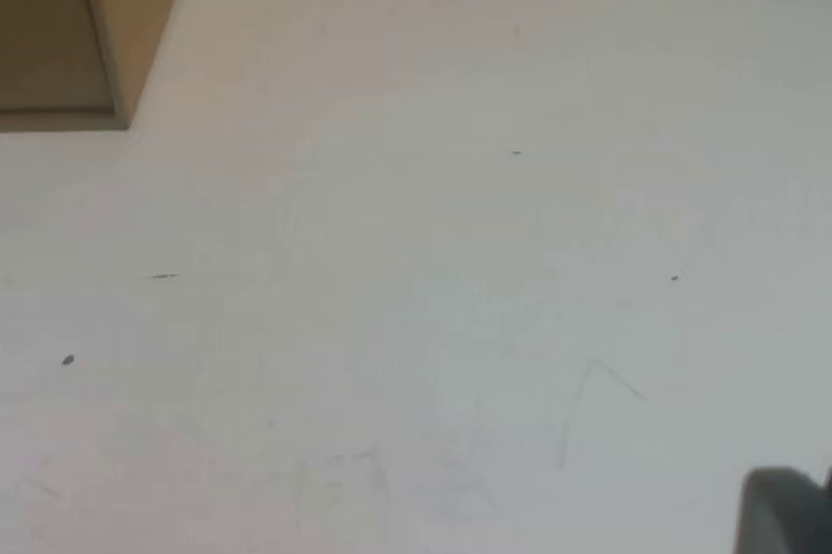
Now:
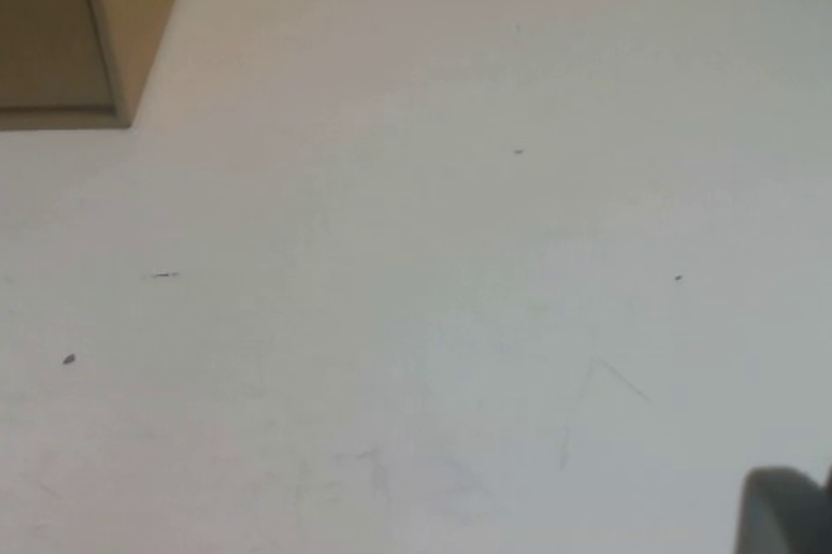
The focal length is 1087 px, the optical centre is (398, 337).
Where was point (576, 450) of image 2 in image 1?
[574, 451]
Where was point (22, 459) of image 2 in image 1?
[22, 460]
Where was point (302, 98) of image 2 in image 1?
[300, 100]
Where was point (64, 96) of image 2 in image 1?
[63, 98]
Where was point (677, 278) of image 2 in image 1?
[674, 281]
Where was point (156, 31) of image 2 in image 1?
[154, 33]
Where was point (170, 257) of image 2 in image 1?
[169, 258]
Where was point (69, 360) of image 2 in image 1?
[68, 361]
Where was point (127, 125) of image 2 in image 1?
[125, 126]
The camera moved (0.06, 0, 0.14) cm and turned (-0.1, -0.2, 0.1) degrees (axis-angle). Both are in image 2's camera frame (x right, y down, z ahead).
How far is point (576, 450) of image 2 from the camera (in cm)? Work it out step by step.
Same point in image 1: (574, 451)
Lens distortion: small
With the camera's turn undone = (574, 451) rotated by (0.1, 0.2, -0.1) degrees = (578, 449)
Disparity in x = 578 - 576 = 2 px, too small to triangulate
Estimated depth ≈ 30.2 cm
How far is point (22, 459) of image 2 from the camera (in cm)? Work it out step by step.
Same point in image 1: (22, 460)
Lens distortion: small
With the camera's turn undone = (22, 460) rotated by (0.1, 0.2, -0.1) degrees = (27, 459)
Disparity in x = 27 - 22 = 5 px, too small to triangulate
Estimated depth ≈ 30.7 cm
